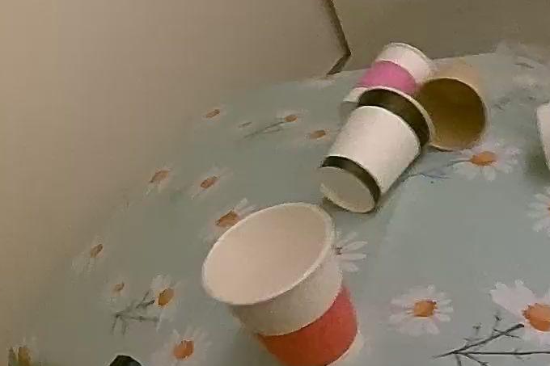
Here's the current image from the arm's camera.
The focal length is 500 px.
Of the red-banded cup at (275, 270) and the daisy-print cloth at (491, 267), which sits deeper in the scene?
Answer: daisy-print cloth
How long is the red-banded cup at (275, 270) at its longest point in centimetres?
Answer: 9.9
